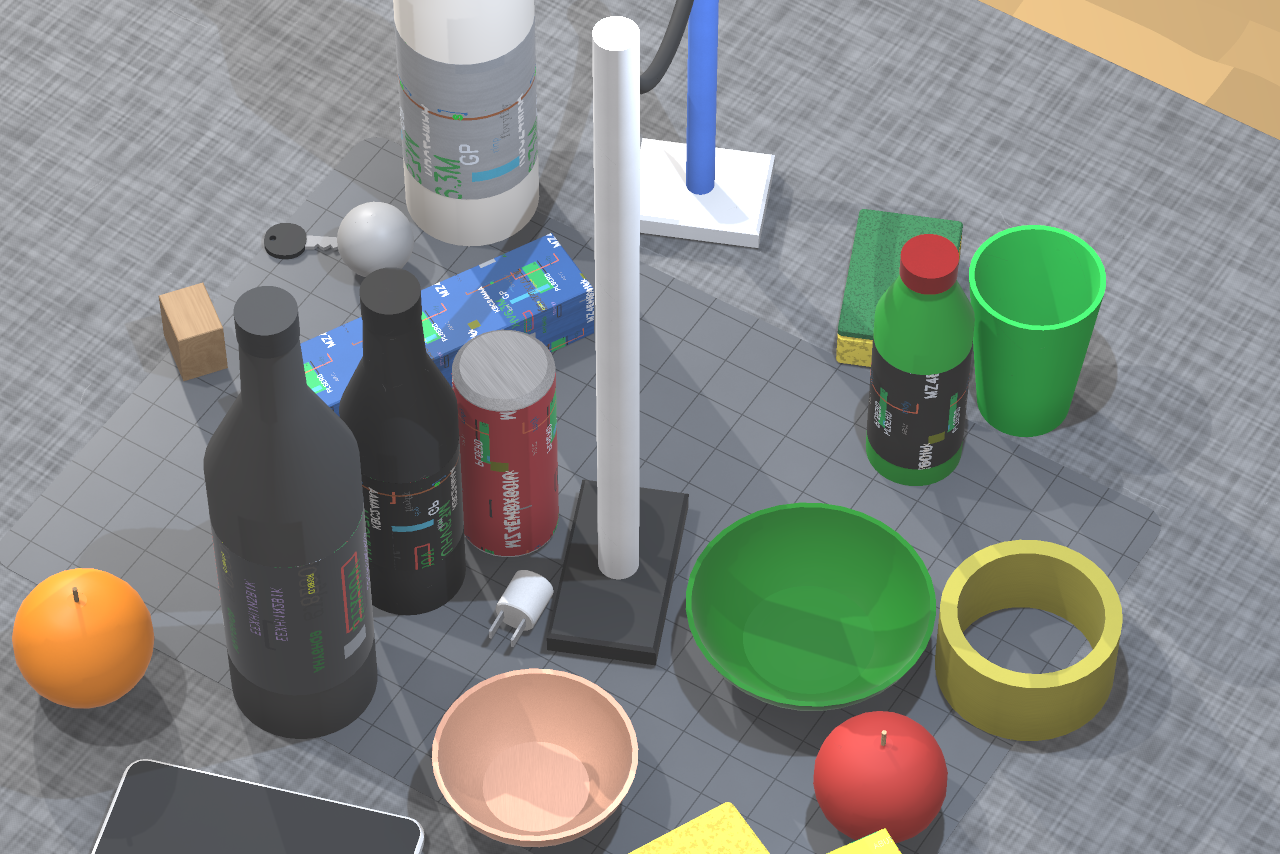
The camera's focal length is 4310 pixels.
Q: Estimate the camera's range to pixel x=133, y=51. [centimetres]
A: 252 centimeters
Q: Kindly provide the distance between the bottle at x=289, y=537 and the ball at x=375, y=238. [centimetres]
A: 34 centimeters
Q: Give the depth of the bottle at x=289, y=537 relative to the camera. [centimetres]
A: 208 centimeters
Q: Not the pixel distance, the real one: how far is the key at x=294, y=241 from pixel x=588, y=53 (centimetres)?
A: 22 centimeters
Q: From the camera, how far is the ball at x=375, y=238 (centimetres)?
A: 238 centimeters
